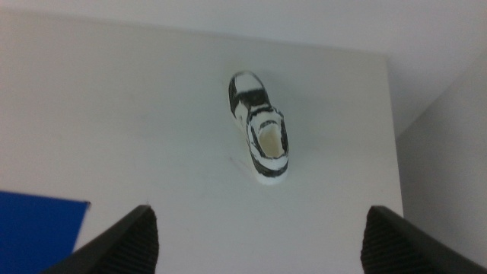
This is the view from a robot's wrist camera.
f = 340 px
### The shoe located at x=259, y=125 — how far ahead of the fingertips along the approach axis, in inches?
11.4

